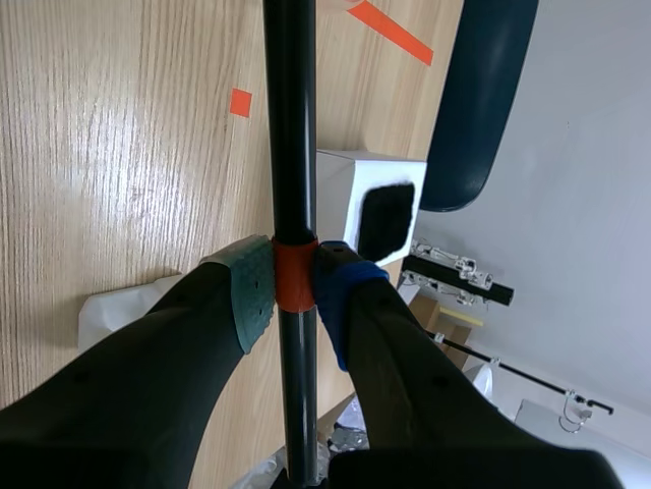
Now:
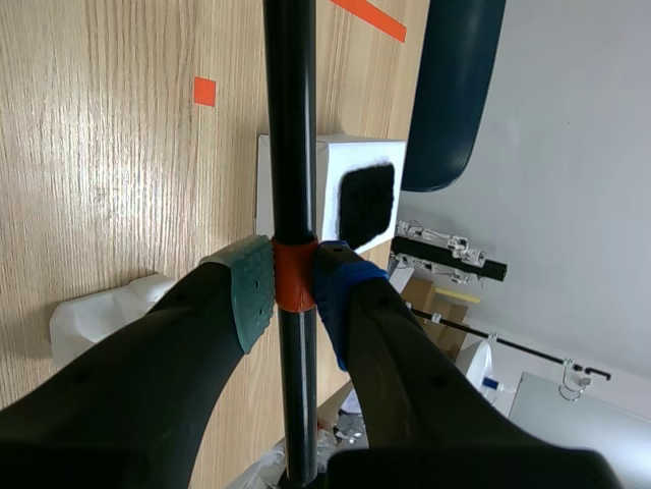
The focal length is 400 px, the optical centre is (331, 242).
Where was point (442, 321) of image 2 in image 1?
[445, 341]
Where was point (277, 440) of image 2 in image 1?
[278, 447]
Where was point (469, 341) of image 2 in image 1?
[470, 364]
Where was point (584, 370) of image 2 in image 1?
[586, 402]
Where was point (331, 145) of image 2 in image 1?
[357, 162]
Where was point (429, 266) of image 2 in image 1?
[435, 285]
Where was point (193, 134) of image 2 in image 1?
[226, 143]
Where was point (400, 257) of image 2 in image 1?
[406, 273]
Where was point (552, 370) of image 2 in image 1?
[553, 400]
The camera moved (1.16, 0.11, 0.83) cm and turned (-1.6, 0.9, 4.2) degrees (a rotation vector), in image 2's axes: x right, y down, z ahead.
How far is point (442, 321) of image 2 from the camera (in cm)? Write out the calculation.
In image 1: (445, 341)
Lens distortion: small
With the camera's turn undone = (445, 341) rotated by (1.6, -0.9, -4.2) degrees = (444, 321)
Disparity in x = 444 - 442 = 2 px, too small to triangulate
Depth by eye ≈ 175.6 cm
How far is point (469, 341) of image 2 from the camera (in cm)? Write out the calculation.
In image 1: (470, 364)
Lens distortion: small
With the camera's turn undone = (470, 364) rotated by (1.6, -0.9, -4.2) degrees = (470, 341)
Disparity in x = 470 - 469 = 1 px, too small to triangulate
Depth by eye ≈ 233.3 cm
